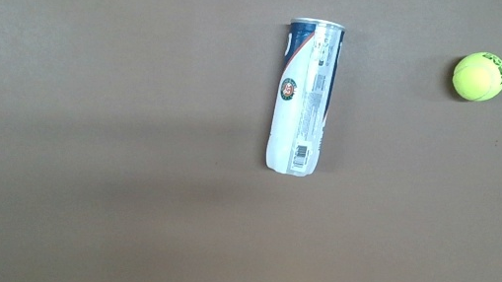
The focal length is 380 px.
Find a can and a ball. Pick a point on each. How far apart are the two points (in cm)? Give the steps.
Can: pixel (316, 39), depth ≈ 49.3 cm
Ball: pixel (480, 75), depth ≈ 51.0 cm
Offset across the image ≈ 22.8 cm
Depth offset = 51.0 − 49.3 = 1.7 cm
Distance = √(offset across the image² + depth offset²) = √(22.8² + 1.7²) = 22.9 cm
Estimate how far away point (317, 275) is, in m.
0.634
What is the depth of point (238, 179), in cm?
60.5
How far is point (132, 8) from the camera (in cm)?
55.6
